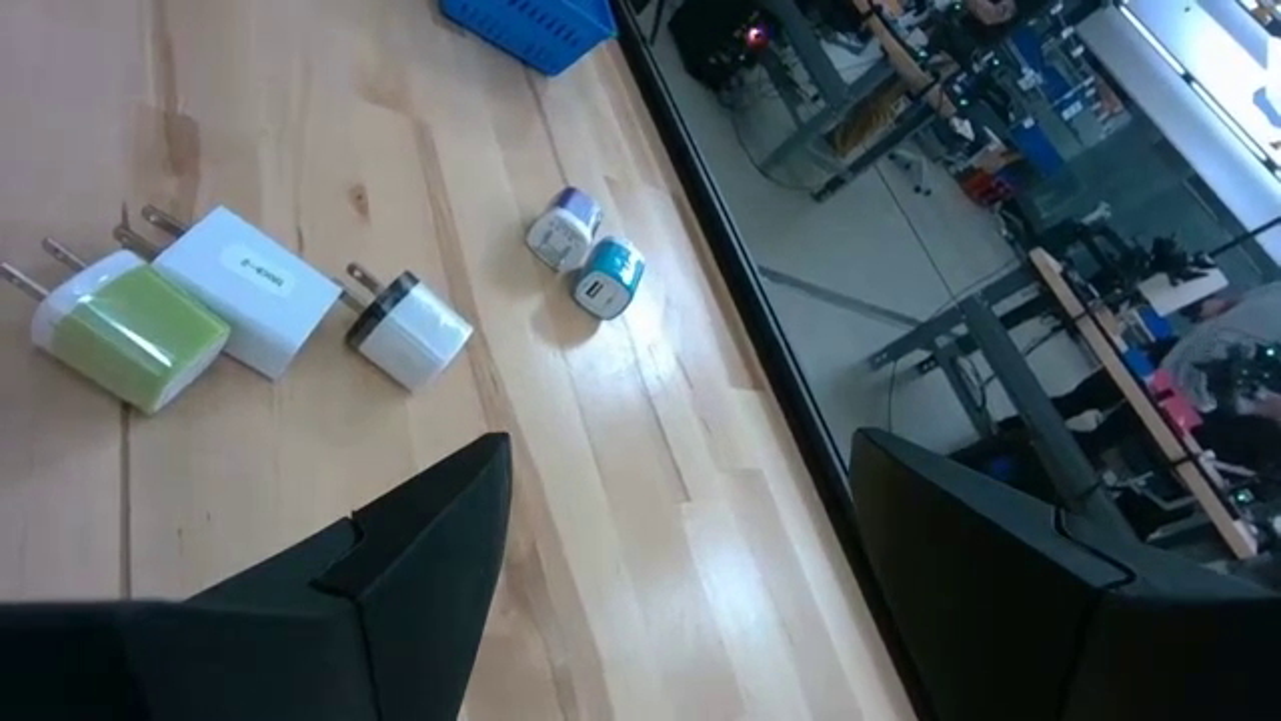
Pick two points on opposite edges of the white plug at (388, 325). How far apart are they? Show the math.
Real size ≈ 3.3 cm
Edges: (365, 354), (422, 285)
Size in the image = √((422 − 365)² + (354 − 285)²) = 89 px
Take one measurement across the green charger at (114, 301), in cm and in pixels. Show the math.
Real size ≈ 3.3 cm
Edges: (71, 366), (141, 261)
Size in the image = √((141 − 71)² + (366 − 261)²) = 126 px
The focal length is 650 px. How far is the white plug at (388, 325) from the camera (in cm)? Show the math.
Distance from the camera = focal length × real size ÷ size in the image = 650 × 3.3 ÷ 89 = 24.1 cm
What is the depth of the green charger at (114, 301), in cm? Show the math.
Distance from the camera = focal length × real size ÷ size in the image = 650 × 3.3 ÷ 126 = 17.0 cm
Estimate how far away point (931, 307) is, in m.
4.112
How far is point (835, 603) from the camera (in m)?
0.373
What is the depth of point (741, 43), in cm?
334.5
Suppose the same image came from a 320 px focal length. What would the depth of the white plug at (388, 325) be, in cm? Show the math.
Distance from the camera = focal length × real size ÷ size in the image = 320 × 3.3 ÷ 89 = 11.9 cm
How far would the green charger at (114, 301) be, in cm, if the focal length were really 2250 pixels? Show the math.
Distance from the camera = focal length × real size ÷ size in the image = 2250 × 3.3 ÷ 126 = 58.9 cm
